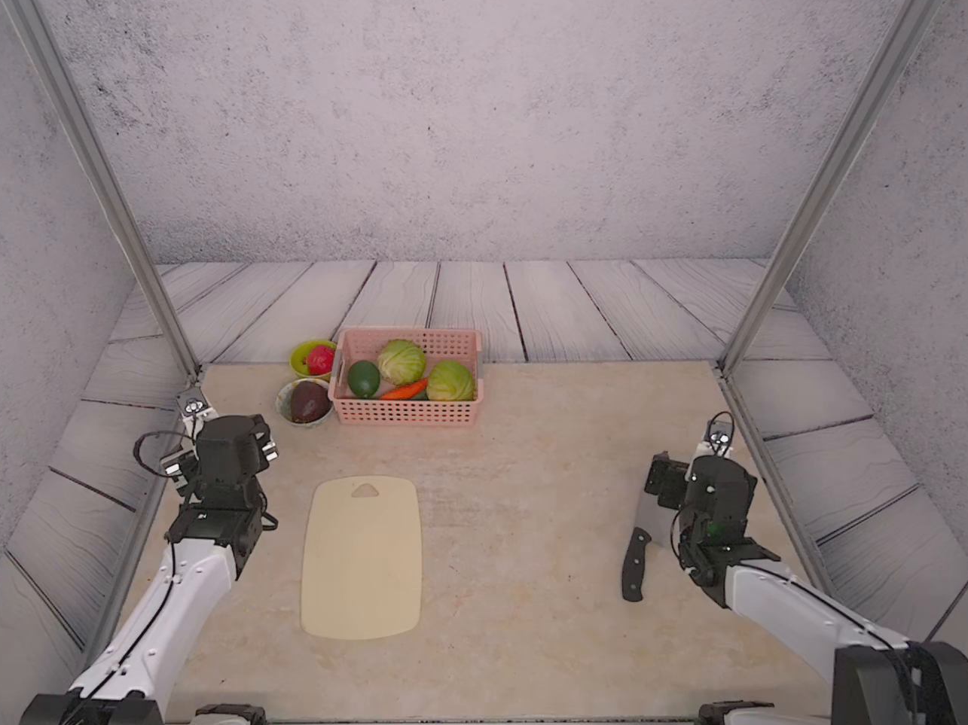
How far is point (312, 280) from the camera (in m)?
1.110
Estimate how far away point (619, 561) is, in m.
0.935
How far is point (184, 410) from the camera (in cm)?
69.3
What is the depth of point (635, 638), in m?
0.868
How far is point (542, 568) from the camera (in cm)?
93.5
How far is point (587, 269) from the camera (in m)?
1.091
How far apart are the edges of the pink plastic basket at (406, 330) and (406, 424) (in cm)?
22.6
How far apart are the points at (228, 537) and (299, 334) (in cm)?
70.4
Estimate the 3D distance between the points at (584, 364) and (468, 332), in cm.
27.3
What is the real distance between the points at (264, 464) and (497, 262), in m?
0.583
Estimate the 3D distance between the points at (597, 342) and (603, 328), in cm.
4.5
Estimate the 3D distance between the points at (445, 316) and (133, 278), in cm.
59.9
